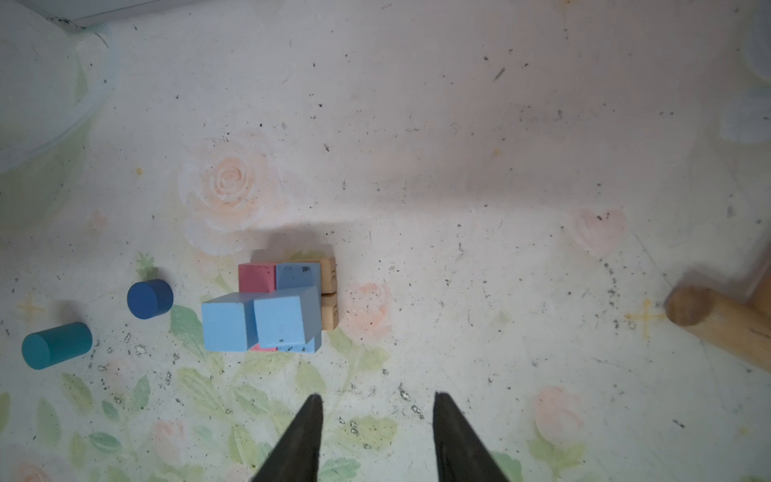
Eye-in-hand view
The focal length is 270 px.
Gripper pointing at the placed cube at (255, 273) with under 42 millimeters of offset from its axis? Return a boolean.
false
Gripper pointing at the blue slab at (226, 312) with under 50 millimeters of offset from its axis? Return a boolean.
false
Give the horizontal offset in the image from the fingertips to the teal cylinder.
left: 274 millimeters
